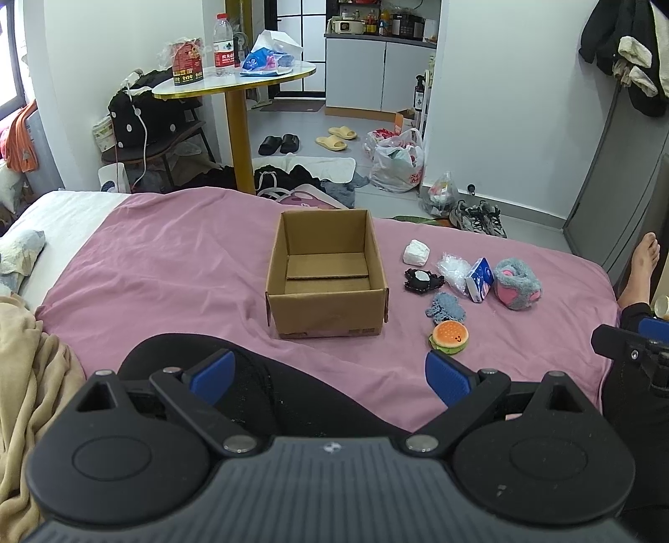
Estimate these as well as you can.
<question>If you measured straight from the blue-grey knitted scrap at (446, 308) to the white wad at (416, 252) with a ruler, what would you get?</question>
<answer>approx. 12.8 cm</answer>
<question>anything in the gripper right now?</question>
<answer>No, the jaws are open and not holding anything.</answer>
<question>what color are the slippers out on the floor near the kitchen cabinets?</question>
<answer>pale yellow</answer>
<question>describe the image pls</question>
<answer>A gripper is in front of a bed with a pink cover, an open cardboard box and some small items on it, with a cluttered room and kitchen area behind.</answer>
